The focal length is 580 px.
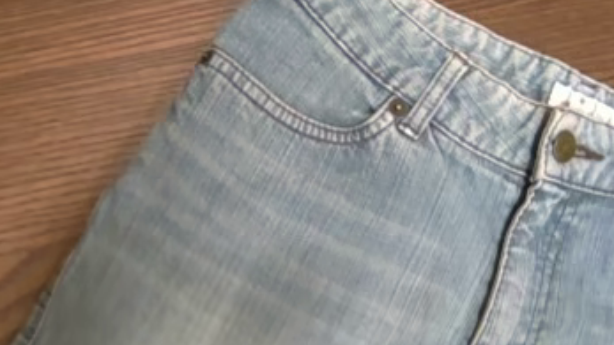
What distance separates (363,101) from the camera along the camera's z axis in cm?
32.8

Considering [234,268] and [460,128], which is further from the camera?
[460,128]

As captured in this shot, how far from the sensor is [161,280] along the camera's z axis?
297mm

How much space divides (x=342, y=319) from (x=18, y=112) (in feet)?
0.674

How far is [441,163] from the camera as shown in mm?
331

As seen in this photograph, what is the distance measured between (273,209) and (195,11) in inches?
4.57

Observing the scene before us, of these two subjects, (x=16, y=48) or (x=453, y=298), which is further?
(x=453, y=298)

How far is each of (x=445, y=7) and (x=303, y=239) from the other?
15.5 cm

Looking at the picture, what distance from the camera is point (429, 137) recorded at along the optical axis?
332 millimetres

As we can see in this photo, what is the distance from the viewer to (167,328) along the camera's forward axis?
0.294 m

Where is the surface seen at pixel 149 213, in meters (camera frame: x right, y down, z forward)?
(-0.084, 0.022, 0.299)

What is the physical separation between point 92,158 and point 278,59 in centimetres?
11.4

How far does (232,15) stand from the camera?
319 mm

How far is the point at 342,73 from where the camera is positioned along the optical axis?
0.327 m

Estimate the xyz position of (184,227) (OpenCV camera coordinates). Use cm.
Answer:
(-6.6, 2.9, 30.2)

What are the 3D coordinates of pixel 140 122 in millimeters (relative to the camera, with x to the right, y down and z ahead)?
(-89, -26, 304)

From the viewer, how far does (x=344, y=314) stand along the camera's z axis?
1.023 feet

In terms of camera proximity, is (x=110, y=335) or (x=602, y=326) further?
(x=602, y=326)

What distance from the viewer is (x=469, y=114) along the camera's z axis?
1.107 ft

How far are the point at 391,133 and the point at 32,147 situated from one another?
194mm

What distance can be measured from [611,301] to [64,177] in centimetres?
31.4
